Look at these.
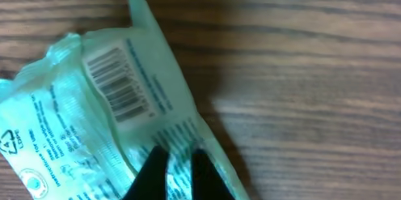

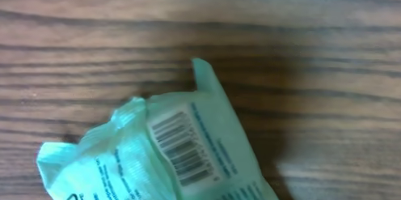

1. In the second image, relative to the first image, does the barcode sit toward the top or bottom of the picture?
Bottom.
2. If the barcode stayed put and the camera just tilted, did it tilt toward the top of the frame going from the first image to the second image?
Yes.
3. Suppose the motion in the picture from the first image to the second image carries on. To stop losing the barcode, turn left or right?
Right.
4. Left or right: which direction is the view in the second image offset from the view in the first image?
Left.
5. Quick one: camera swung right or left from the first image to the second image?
Left.
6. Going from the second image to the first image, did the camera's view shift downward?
Yes.
